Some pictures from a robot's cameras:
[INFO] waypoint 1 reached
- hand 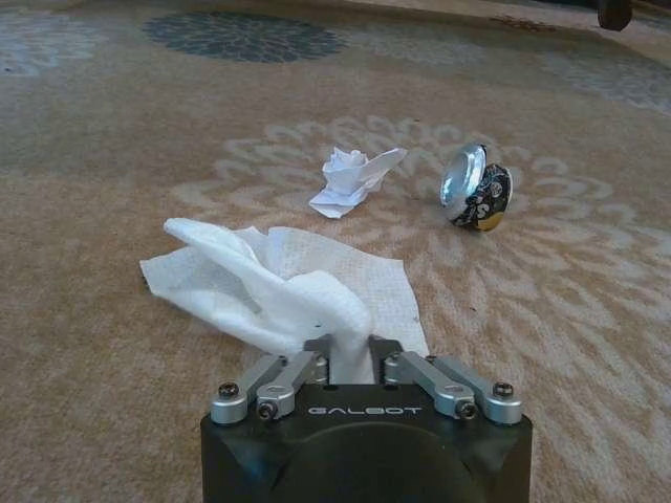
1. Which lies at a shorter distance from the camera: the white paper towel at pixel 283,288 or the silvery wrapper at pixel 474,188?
white paper towel
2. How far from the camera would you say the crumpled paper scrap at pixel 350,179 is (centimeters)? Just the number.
34.6
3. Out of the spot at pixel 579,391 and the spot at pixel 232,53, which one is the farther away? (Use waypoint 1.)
spot at pixel 232,53
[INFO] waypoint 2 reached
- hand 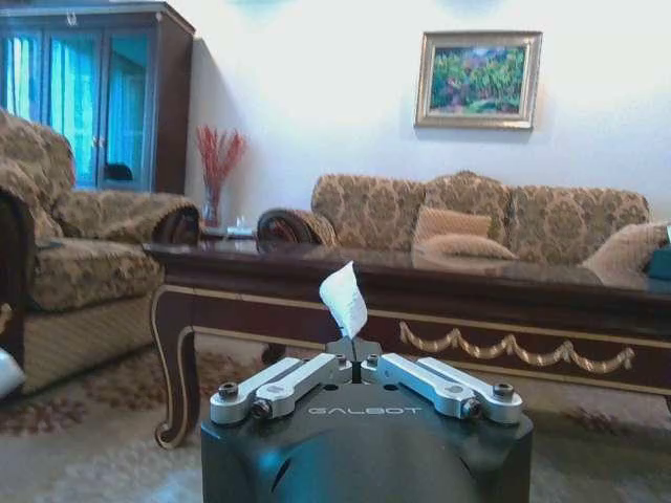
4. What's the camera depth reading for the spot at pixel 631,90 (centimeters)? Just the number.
264.8
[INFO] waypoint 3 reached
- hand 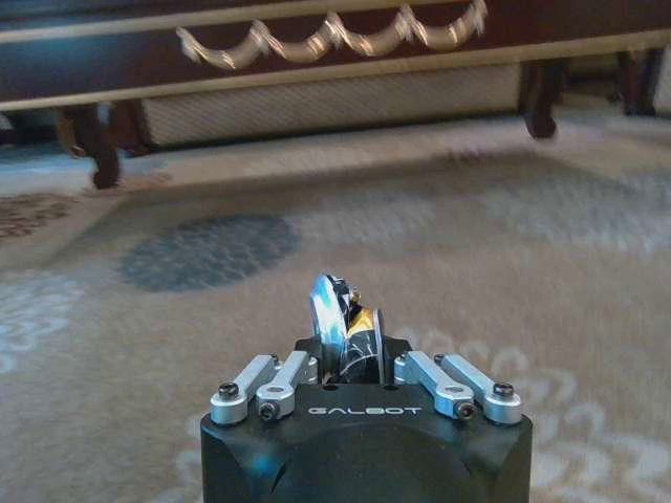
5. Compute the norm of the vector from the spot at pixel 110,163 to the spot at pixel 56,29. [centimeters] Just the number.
86.7
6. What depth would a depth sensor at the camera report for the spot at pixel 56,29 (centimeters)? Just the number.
58.7
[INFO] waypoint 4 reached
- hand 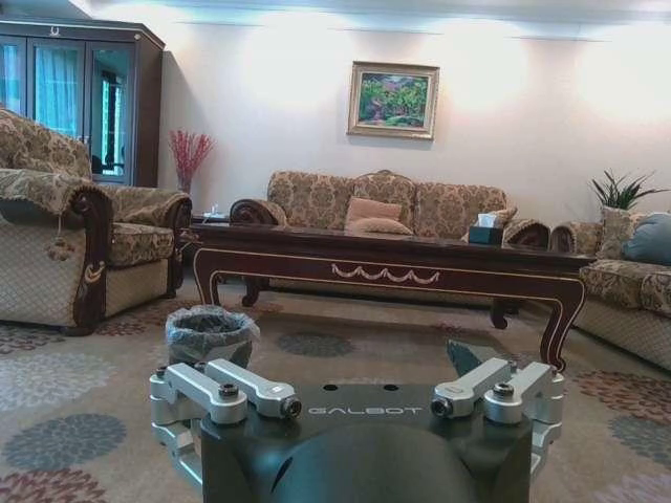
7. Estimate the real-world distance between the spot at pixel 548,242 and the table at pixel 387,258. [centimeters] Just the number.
168.3
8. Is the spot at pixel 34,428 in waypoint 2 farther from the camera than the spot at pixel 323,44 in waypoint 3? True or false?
true
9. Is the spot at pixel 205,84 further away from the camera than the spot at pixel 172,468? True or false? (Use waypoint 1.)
true
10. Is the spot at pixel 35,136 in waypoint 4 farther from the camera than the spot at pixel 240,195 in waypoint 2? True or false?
false
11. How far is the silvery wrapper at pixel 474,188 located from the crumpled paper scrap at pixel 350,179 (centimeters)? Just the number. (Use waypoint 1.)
9.9
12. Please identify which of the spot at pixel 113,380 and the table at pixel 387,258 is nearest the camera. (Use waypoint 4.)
spot at pixel 113,380
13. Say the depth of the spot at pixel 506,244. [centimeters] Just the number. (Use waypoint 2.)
254.3
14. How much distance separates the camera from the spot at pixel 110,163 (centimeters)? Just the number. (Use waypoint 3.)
138.1
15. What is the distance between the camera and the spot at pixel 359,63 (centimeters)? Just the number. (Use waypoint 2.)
302.6
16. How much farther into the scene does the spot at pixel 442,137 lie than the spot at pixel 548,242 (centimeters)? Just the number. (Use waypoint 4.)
92.4
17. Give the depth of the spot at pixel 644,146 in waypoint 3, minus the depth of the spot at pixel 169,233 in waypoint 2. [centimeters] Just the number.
-49.3
